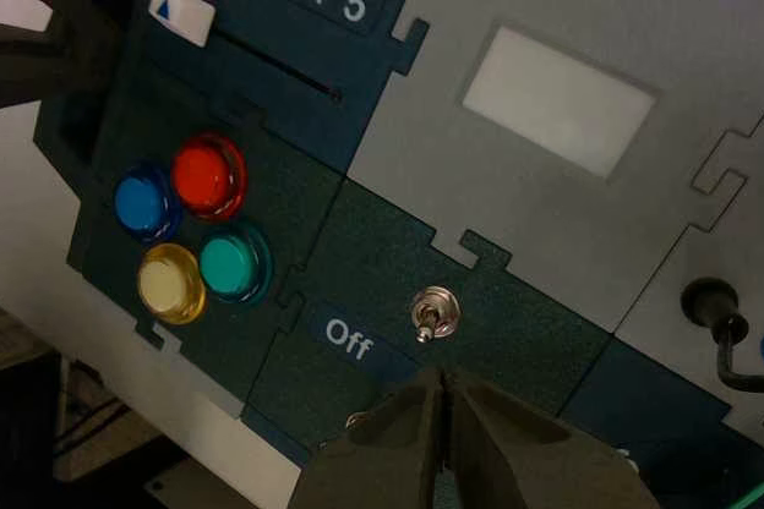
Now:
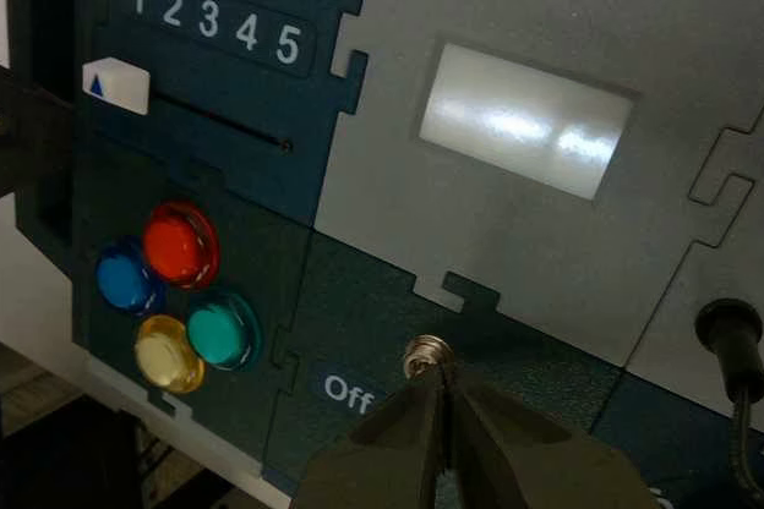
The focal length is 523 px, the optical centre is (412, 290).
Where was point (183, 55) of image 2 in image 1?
[251, 0]
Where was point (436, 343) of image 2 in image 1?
[445, 294]
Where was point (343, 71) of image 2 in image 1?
[403, 35]
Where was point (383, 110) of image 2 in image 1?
[433, 76]
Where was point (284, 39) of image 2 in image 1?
[353, 0]
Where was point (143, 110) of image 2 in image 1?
[201, 42]
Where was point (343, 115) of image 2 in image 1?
[396, 75]
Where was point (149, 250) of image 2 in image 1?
[177, 176]
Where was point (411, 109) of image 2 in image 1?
[460, 79]
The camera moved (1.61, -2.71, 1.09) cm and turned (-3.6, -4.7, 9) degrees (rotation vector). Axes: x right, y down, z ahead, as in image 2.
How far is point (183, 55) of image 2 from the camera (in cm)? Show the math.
Same point in image 1: (251, 0)
Lens distortion: small
Without the rotation = (251, 0) rotated by (3.6, 4.7, -9) degrees = (246, -10)
Parallax in y = -10 - 55 = -65 px
Pixels from centre = -10 - 290 = -300 px
Depth = (focal length * move down - pixels from centre * move ahead) / parallax = (523 * (-2.71) - (-300) * 1.09) / (-65) = (-1417.33 - (-327)) / (-65) = -1090.33 / (-65) = 16.8 cm
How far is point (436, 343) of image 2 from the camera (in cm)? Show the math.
Same point in image 1: (445, 294)
Lens distortion: small
Without the rotation = (445, 294) rotated by (3.6, 4.7, -9) degrees = (486, 252)
Parallax in y = 252 - 343 = -91 px
Pixels from centre = 252 - 290 = -38 px
Depth = (focal length * move down - pixels from centre * move ahead) / parallax = (523 * (-2.71) - (-38) * 1.09) / (-91) = (-1417.33 - (-41.42)) / (-91) = -1375.91 / (-91) = 15.1 cm
